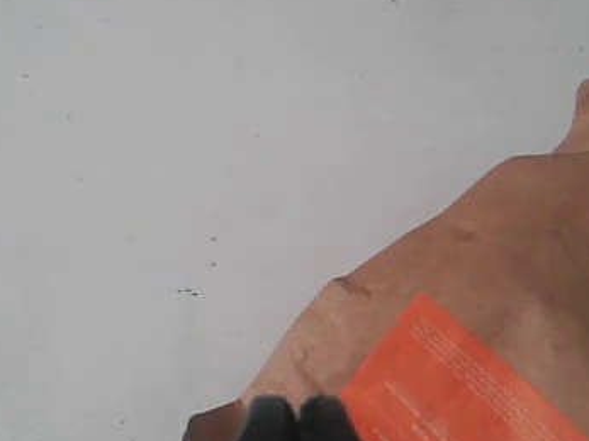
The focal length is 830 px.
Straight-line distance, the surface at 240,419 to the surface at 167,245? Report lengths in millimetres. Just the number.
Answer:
106
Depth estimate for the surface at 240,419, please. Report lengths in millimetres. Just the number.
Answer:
272
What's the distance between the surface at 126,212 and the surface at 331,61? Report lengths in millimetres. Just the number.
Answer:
137
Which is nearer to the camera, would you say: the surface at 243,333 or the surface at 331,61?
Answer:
surface at 243,333
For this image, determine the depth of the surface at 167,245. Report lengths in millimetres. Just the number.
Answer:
354
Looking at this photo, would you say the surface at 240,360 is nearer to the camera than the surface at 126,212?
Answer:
yes
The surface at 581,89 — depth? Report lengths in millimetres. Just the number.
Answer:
369
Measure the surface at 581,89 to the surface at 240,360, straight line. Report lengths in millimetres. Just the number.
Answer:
193
